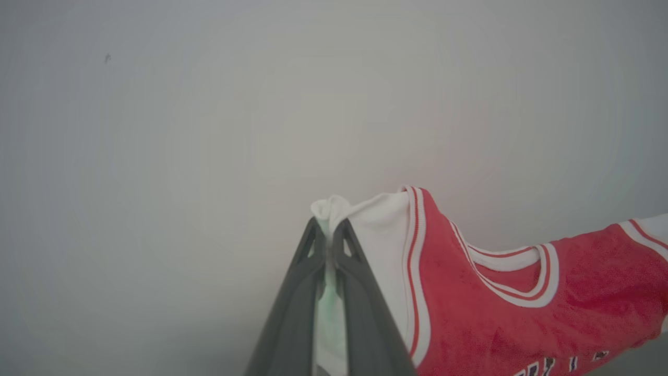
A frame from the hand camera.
The spot at (535, 73) is how far from the camera (cm)?

Roughly 26.0 cm from the viewpoint.

What's the z-distance of the spot at (414, 50) from the camera (cm)?

Approximately 24.1 cm.

Measure how far the spot at (535, 73) and the spot at (414, 50) are from each other. Give it in cm.

Close to 13.7 cm.

